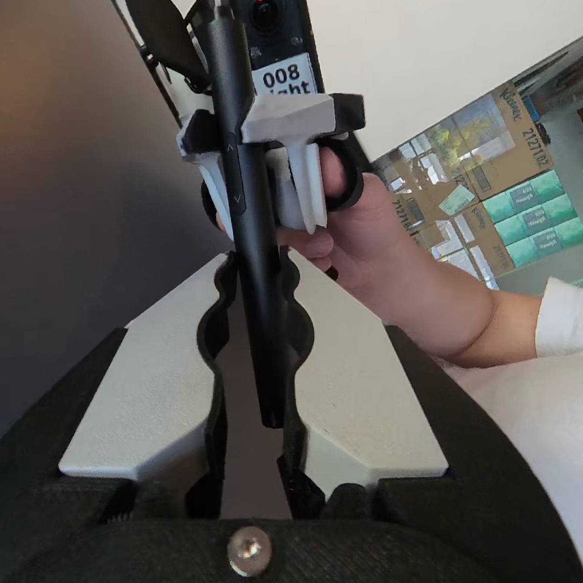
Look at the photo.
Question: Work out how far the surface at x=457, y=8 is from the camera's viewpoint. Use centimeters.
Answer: The camera is 191.6 cm from the surface at x=457, y=8.

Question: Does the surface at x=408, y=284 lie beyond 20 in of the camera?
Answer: nope

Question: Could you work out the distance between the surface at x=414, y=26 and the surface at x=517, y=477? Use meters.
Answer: Close to 2.444 m.

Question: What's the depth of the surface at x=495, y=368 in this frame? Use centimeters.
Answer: Roughly 34.2 cm.

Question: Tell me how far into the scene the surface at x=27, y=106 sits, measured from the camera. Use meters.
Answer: Its depth is about 0.160 m.

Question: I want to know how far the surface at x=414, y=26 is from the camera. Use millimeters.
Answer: 1987 mm from the camera.

